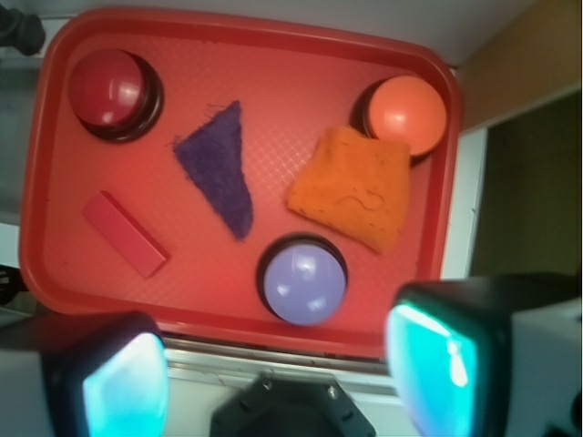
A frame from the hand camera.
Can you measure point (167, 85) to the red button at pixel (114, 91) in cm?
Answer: 5.4 cm
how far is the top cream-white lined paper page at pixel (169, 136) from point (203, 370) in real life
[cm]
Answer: Top cream-white lined paper page not visible
